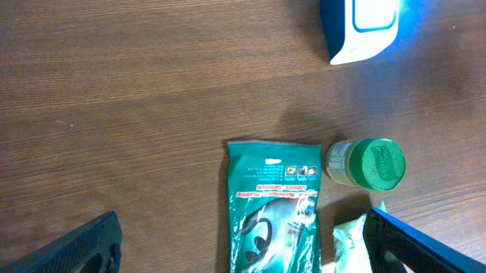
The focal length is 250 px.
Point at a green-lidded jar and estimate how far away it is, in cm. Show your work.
Location: (365, 161)
Edges: (366, 139), (366, 188)
Span in the image = 188 − 139 = 49 px
Physical span ≈ 6.2 cm
Depth = focal length × physical span / span in the image = 250 × 6.2 / 49 = 31.6 cm
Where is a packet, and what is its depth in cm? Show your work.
Location: (274, 169)
Edges: (228, 207), (315, 207)
Span in the image = 315 − 228 = 87 px
Physical span ≈ 12.4 cm
Depth = focal length × physical span / span in the image = 250 × 12.4 / 87 = 35.6 cm
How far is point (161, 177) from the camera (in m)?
0.32
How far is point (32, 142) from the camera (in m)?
0.29
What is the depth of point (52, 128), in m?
0.30
